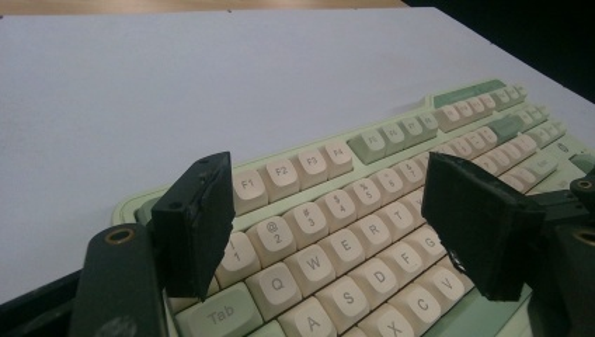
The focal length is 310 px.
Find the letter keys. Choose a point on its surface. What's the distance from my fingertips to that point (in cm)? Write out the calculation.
Where the fingertips would meet: pixel (324, 174), depth ≈ 11.2 cm
Letter keys: pixel (337, 246), depth ≈ 13.8 cm
Ahead = object depth - fingertip depth = 13.8 - 11.2 = 2.6 cm
Right of the fingertips ≈ 0.8 cm
Down from the fingertips ≈ 3.3 cm
Total distance = √(ahead² + right² + down²) = √(2.6² + 0.8² + 3.3²) = 4.3 cm
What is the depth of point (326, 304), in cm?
12.1
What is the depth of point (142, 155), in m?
0.186
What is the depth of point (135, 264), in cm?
6.1
